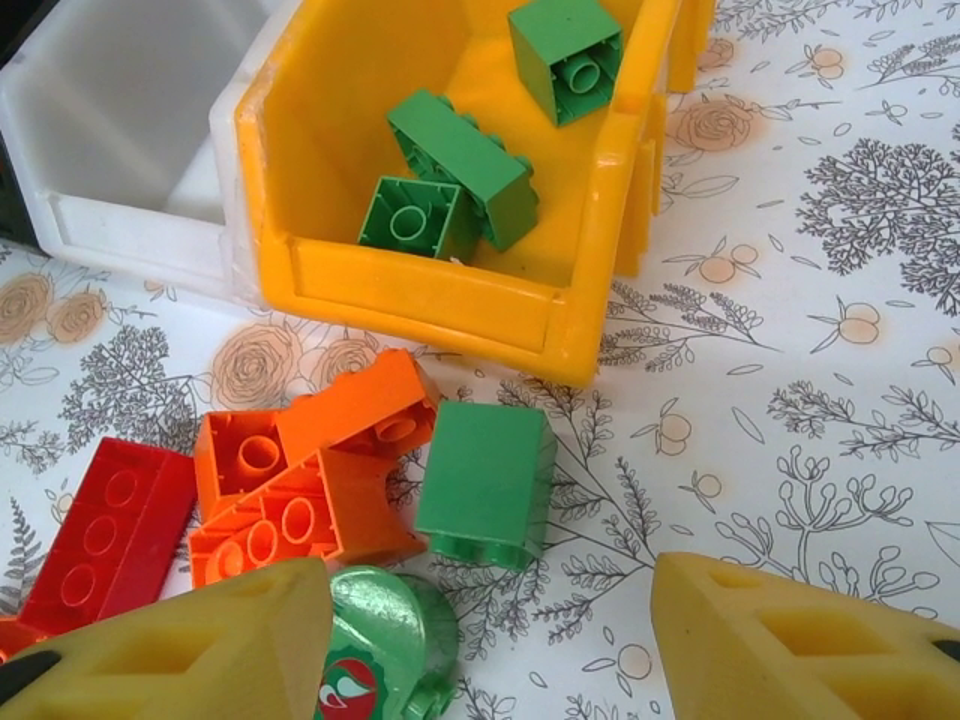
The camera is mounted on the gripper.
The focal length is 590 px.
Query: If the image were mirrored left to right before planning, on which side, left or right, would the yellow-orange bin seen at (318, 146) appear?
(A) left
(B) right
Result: (B)
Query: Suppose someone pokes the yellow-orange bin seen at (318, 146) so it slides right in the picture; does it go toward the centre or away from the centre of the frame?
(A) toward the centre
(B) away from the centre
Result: (A)
